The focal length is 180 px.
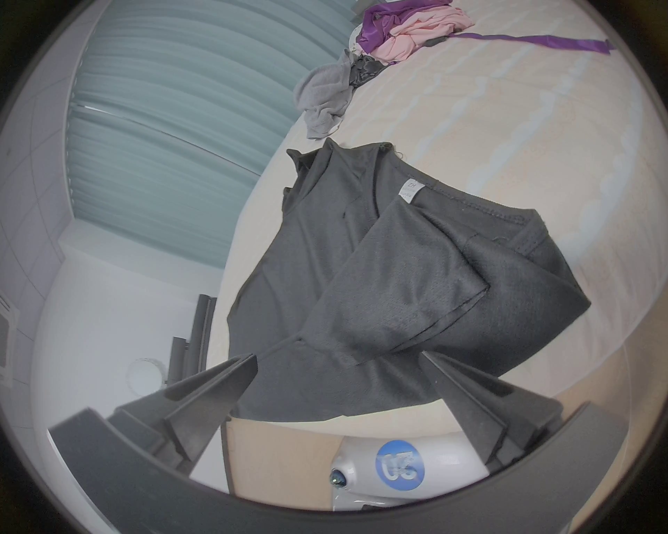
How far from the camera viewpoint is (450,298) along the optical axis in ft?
0.293

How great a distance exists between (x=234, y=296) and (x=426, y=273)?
63.6 cm

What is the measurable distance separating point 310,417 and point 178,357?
2.403 meters

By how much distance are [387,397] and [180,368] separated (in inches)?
97.71

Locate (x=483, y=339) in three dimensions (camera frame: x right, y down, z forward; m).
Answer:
(0.076, 0.037, 0.072)

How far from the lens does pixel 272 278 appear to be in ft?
1.060

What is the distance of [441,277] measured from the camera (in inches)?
3.76

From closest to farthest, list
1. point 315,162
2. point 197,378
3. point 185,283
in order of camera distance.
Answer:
point 197,378 → point 315,162 → point 185,283

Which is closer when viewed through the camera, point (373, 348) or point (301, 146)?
point (373, 348)

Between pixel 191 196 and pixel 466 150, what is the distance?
2.200m

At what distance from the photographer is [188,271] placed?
2106 mm

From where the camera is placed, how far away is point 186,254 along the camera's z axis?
204.9 cm

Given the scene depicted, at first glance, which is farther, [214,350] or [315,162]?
[214,350]

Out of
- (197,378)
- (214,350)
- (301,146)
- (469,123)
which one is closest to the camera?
(197,378)

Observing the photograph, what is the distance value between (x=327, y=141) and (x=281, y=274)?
9.40 inches

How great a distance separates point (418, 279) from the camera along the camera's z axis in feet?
0.350

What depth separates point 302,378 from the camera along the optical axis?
6.79 inches

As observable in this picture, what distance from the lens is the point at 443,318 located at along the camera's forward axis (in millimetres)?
91

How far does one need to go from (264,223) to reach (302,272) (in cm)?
36.4

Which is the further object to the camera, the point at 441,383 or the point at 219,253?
the point at 219,253

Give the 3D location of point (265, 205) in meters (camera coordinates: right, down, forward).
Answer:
(-0.244, -0.221, 0.611)

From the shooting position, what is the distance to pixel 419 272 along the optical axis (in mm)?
107

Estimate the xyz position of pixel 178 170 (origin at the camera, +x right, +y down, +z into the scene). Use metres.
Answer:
(-1.474, -0.917, 1.256)
